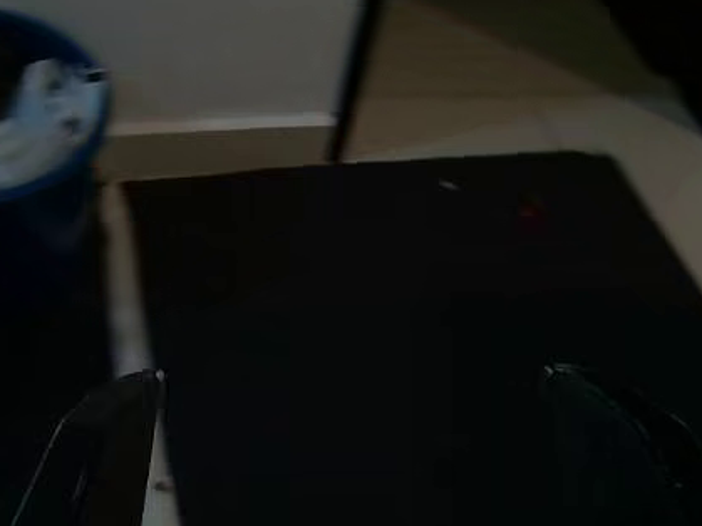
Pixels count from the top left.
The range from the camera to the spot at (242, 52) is 36.5 in.
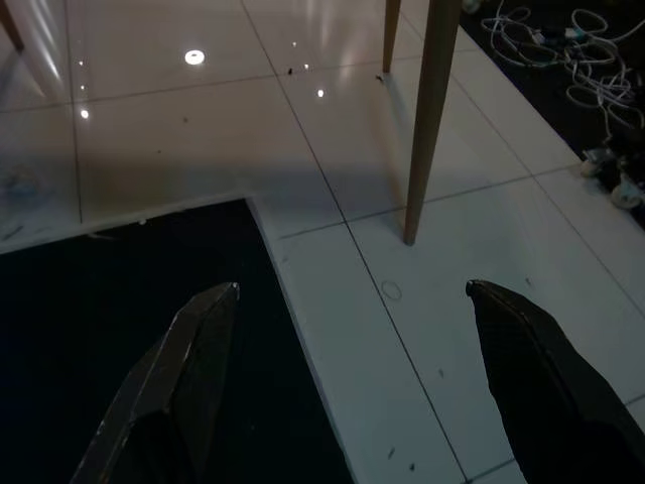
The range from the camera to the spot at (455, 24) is 23.1 in.
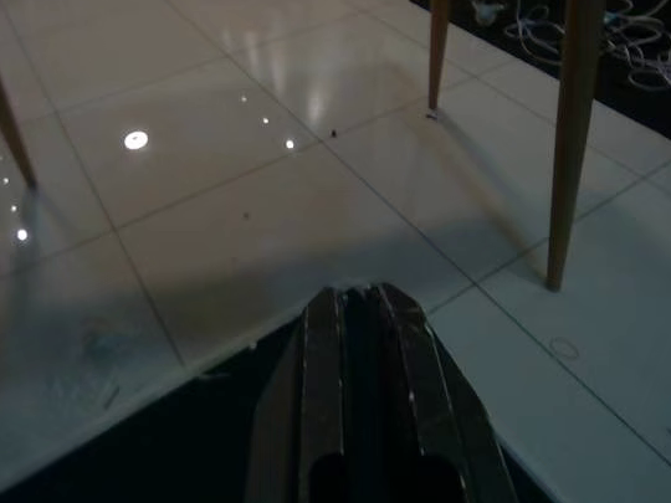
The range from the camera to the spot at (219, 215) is 42.2 in.
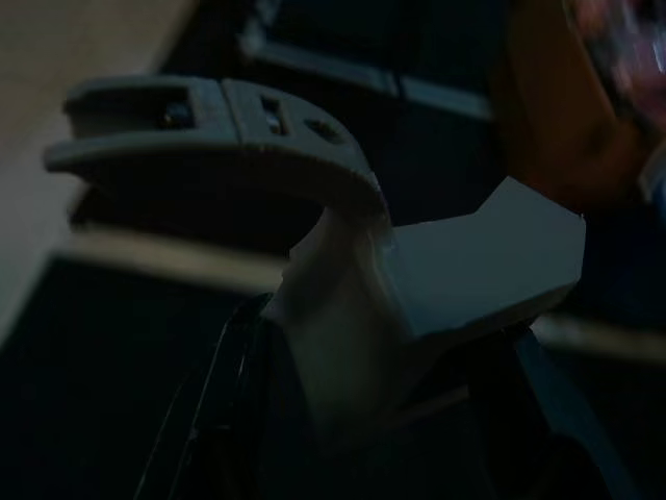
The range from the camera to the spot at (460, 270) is 3.0 in.
